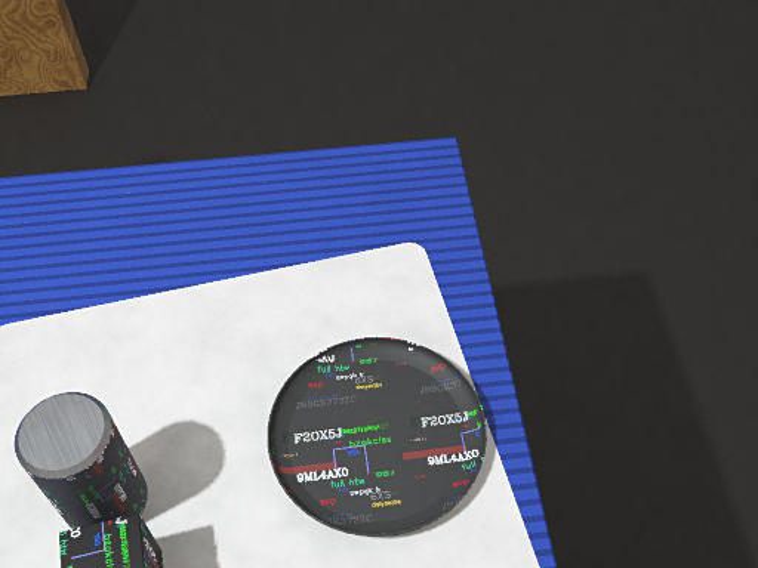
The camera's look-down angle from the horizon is 54 deg.
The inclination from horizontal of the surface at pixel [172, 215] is 0 deg.
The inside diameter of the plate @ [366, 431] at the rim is 7 inches.
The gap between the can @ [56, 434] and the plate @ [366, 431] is 4 inches.
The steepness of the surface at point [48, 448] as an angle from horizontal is 0 deg.
